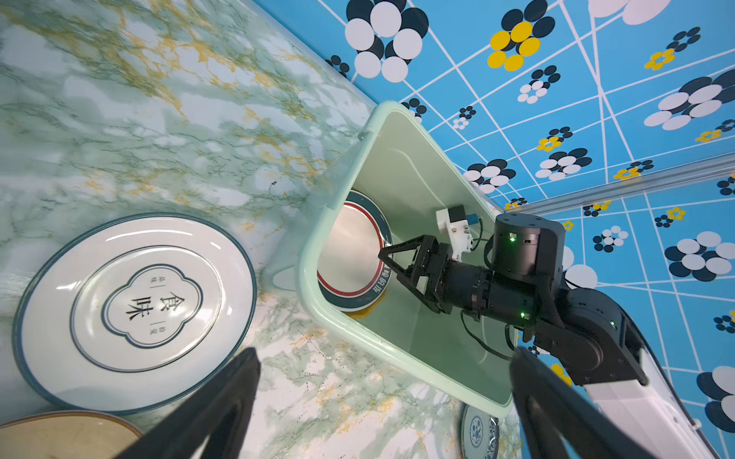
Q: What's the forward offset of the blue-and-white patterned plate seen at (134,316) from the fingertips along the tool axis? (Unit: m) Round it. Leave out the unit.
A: 0.13
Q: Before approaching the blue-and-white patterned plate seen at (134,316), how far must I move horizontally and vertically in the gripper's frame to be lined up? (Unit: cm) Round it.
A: left: 25, down: 12
